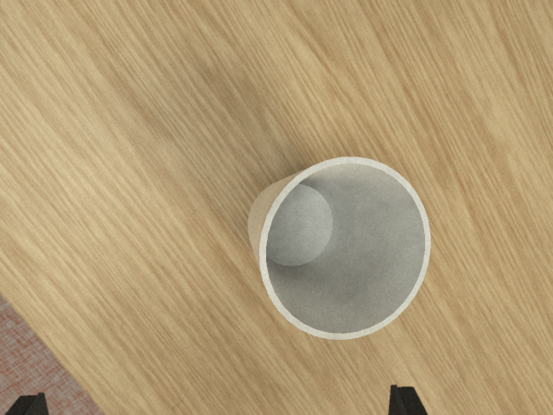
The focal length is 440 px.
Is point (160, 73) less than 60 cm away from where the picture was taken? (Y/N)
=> Y
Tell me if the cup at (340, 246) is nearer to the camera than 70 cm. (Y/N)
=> Y
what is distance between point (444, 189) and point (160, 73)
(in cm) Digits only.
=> 20.7
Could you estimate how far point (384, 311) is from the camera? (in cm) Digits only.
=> 21.6
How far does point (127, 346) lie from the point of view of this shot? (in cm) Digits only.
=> 26.9
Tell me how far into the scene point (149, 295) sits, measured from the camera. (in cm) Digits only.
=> 27.0
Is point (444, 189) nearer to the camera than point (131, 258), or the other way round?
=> point (131, 258)
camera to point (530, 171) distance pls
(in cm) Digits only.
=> 33.4
